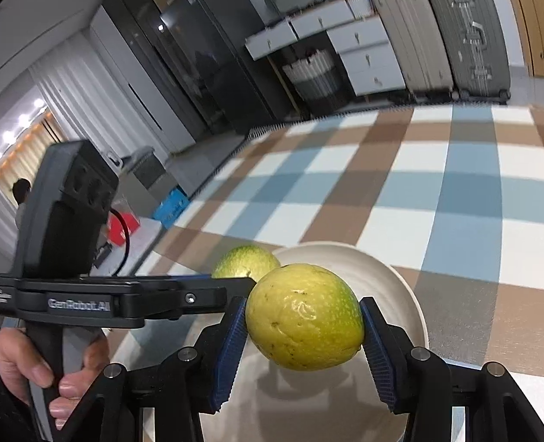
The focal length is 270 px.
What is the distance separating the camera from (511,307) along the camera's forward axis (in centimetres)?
11.8

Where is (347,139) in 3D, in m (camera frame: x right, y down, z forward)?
(0.115, -0.129, 0.391)

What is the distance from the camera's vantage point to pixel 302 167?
1.303 feet

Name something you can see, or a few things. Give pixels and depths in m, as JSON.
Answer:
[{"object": "yellow-green fruit", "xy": [305, 316], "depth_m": 0.095}]

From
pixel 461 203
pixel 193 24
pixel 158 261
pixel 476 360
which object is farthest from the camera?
pixel 193 24

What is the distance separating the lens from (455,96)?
1127 mm

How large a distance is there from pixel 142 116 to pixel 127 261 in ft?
9.76

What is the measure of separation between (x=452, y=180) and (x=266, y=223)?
0.23 meters

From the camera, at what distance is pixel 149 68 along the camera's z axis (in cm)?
232.9

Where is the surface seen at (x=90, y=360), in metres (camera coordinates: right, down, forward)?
(-0.123, 0.087, 0.126)

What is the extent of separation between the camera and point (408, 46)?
43.11 inches

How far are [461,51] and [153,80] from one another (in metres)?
2.86

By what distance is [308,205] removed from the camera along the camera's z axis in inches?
12.53

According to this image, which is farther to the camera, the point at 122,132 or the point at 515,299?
the point at 122,132

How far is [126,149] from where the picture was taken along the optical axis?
303.4 cm

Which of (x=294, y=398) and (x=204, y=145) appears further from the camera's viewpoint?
(x=204, y=145)

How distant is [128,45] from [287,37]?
6.607ft

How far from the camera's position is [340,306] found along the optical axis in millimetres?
98
